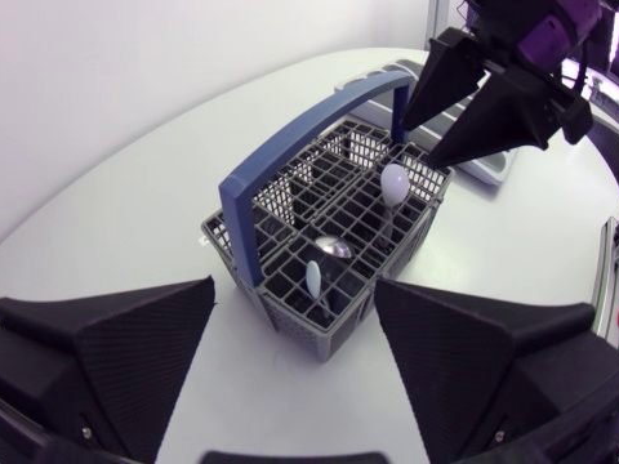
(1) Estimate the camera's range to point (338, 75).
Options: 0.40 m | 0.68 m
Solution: 0.68 m
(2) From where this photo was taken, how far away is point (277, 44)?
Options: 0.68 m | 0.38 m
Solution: 0.68 m
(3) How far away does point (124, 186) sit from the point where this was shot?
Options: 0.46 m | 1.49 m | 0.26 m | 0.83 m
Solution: 0.46 m
